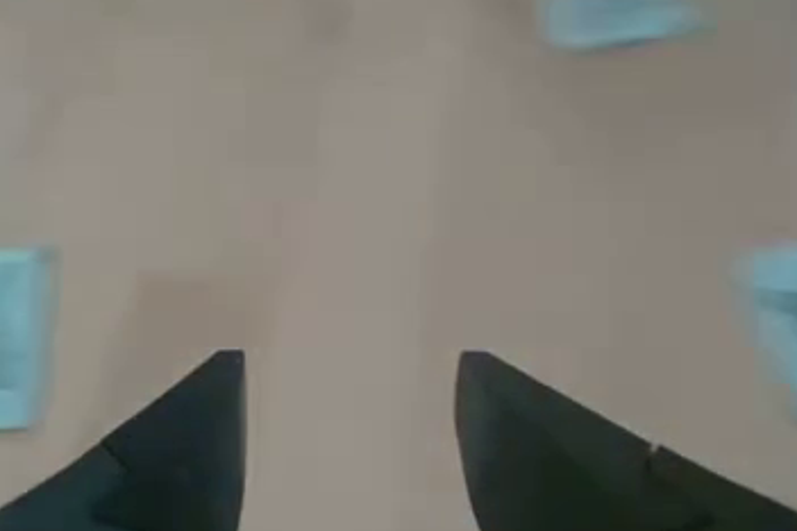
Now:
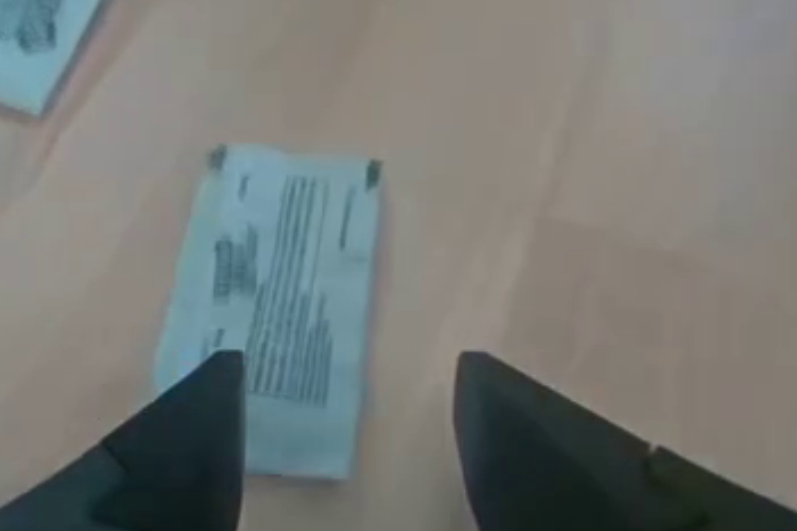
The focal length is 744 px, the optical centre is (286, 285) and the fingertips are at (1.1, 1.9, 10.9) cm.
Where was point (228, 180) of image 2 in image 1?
out of view
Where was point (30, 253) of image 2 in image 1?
out of view
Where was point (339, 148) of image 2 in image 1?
[27, 241]
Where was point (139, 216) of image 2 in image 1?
out of view
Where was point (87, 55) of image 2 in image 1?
out of view
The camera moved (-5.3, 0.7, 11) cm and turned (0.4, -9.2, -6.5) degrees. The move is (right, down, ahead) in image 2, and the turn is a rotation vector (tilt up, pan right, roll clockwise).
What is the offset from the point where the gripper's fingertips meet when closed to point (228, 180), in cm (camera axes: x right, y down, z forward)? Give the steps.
Same point in image 1: out of view, so can't triangulate
Estimated depth ≈ 14.1 cm
Right of the camera = (x - centre x) · depth / focal length = (228 - 286) · 14.1 / 744 = -1.1 cm
Down from the camera = (y - centre y) · depth / focal length = (180 - 285) · 14.1 / 744 = -2.0 cm
Offset = (right, down, depth) - fingertips = (-1.1, -2.0, 14.1) - (1.1, 1.9, 10.9) = (-2.2, -3.9, 3.2) cm
Is that point where the fingertips would close? no
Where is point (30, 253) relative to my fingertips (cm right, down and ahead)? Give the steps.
Same point in image 1: out of view, so can't triangulate
Estimated depth ≈ 13.5 cm
Right of the camera = (x - centre x) · depth / focal length = (30 - 286) · 13.5 / 744 = -4.6 cm
Down from the camera = (y - centre y) · depth / focal length = (253 - 285) · 13.5 / 744 = -0.6 cm
Offset = (right, down, depth) - fingertips = (-4.6, -0.6, 13.5) - (1.1, 1.9, 10.9) = (-5.7, -2.5, 2.6) cm
Is that point where the fingertips would close? no
